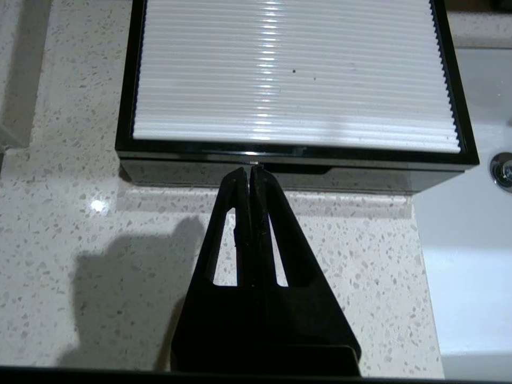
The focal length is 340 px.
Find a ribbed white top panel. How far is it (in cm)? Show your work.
Position in the image: (294, 79)
Edges: (140, 63), (444, 76)
Size in the image = sqrt((444 - 140)**2 + (76 - 63)**2) = 304 px
Actual size ~ 20.8 cm
Distance = focal length * actual size / size in the image = 340 * 20.8 / 304 = 23.3 cm
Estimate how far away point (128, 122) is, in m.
0.198
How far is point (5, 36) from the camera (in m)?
0.243
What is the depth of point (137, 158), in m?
0.203
